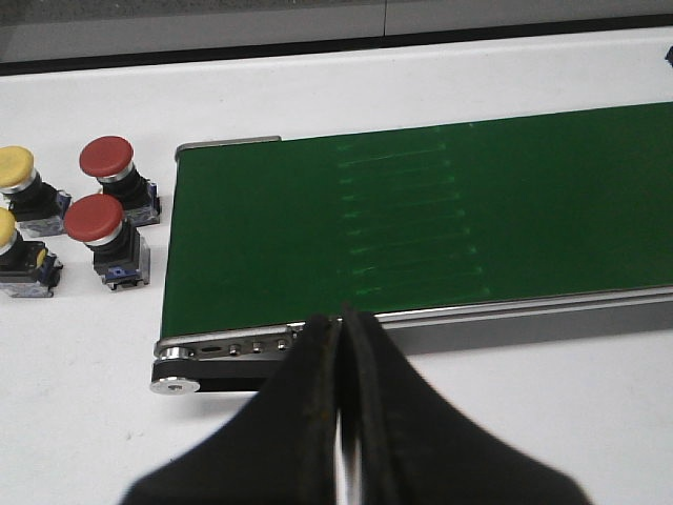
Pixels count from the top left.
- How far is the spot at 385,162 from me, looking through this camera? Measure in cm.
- 37.4 cm
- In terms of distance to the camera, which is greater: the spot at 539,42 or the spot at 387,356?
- The spot at 539,42
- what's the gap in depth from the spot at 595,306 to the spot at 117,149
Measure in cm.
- 5.9 cm
